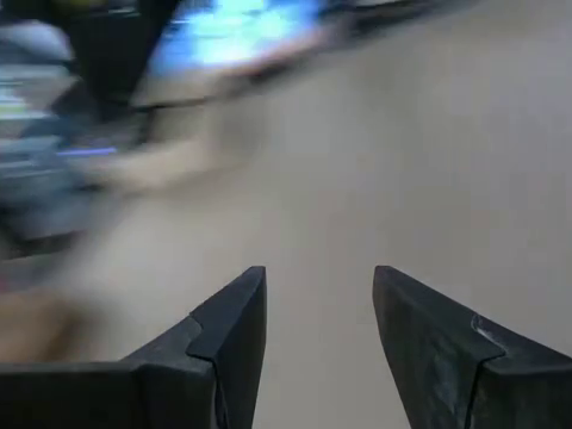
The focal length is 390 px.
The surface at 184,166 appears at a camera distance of 47.3 centimetres.
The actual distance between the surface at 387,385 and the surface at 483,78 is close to 25.9 centimetres.
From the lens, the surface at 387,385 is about 20.1 centimetres away.
